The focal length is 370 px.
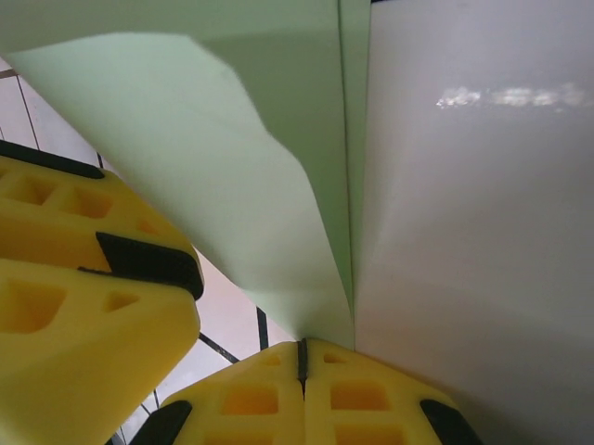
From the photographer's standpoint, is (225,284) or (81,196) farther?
(225,284)

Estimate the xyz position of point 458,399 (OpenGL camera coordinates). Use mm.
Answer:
(30, -32, -68)

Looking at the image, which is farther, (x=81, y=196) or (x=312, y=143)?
(x=81, y=196)

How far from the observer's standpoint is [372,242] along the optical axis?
7.0 centimetres

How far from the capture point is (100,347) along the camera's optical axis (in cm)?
6.2

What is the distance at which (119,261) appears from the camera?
8.3cm

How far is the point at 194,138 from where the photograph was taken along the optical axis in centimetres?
6.7

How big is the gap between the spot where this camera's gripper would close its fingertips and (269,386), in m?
0.03

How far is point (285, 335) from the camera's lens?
100 mm

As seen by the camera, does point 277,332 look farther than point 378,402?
Yes

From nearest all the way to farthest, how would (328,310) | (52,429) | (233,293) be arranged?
(52,429), (328,310), (233,293)

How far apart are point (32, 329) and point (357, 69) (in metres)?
0.07

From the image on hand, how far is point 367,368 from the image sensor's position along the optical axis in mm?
74

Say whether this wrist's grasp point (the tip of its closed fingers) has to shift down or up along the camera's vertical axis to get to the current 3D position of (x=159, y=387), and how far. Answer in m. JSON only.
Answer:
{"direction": "down", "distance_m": 0.053}

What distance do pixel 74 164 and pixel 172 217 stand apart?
3.5 cm

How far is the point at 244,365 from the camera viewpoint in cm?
7.6

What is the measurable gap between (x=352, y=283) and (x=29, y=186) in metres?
0.08

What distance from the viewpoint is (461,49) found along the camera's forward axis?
0.05 m

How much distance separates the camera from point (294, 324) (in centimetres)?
9.1

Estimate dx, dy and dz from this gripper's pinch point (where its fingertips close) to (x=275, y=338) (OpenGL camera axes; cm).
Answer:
(-0.8, 0.2, -1.1)

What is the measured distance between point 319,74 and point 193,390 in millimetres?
60

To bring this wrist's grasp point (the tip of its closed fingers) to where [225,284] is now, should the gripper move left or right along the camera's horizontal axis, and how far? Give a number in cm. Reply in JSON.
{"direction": "left", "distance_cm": 2.4}

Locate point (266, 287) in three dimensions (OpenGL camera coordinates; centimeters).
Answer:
(-0.7, -1.4, -8.6)

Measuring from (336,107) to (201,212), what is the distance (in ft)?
0.11

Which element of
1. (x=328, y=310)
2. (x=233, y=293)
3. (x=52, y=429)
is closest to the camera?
(x=52, y=429)

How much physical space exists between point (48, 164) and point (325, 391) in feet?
0.27

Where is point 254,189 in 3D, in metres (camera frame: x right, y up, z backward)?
(-0.008, 0.007, -0.071)
